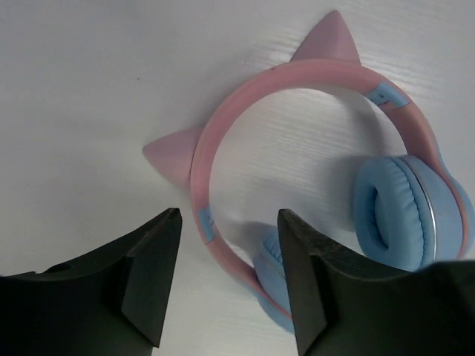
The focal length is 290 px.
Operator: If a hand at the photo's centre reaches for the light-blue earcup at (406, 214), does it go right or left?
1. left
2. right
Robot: 2.
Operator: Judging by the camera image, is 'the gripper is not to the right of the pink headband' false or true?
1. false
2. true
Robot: 2.
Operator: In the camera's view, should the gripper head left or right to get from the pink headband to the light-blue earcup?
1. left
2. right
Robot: 2.
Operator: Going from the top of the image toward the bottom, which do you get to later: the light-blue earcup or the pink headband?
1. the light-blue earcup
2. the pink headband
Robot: 1.
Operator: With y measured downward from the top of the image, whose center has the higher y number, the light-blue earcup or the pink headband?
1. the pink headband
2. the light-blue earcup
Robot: 2.
